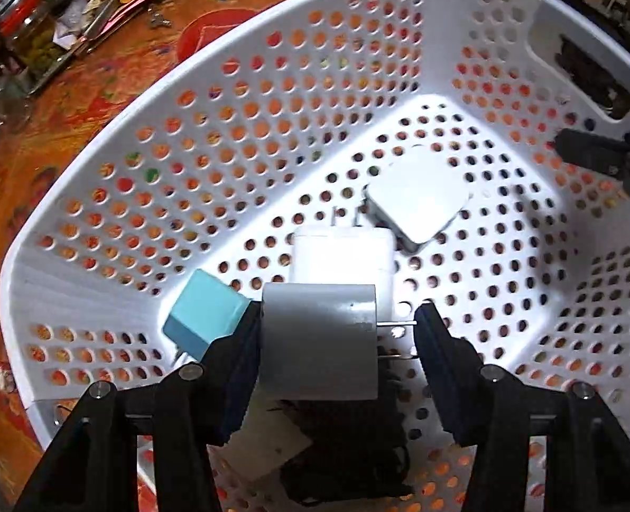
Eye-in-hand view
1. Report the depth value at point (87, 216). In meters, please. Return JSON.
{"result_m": 0.12}
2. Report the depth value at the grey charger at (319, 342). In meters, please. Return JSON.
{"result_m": 0.11}
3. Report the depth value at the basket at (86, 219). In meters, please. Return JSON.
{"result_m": 0.12}
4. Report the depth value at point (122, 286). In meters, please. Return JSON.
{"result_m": 0.17}
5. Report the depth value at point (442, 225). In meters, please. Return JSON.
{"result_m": 0.16}
